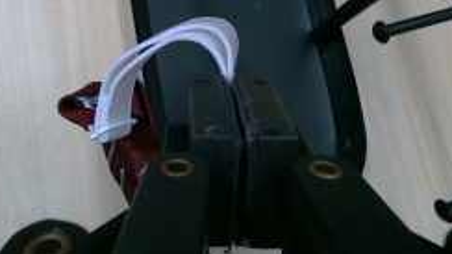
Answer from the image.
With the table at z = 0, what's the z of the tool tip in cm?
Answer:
20.7 cm.
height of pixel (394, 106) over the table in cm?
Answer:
0.0 cm.
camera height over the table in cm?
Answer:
31.9 cm.
